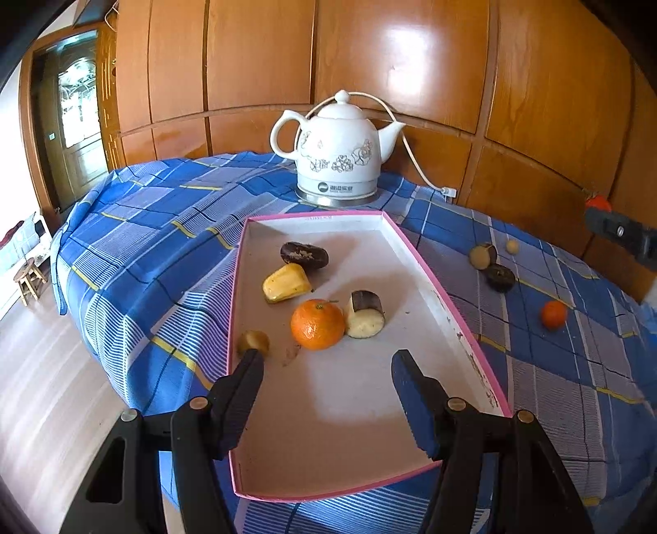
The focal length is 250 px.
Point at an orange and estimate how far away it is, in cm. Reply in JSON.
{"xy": [318, 321], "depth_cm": 18.4}
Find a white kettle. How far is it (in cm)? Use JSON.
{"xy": [341, 150], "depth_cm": 34.7}
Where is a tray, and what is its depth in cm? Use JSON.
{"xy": [327, 429], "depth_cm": 15.4}
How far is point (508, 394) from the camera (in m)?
0.17
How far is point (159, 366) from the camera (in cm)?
18.1
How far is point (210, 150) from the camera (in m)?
0.69
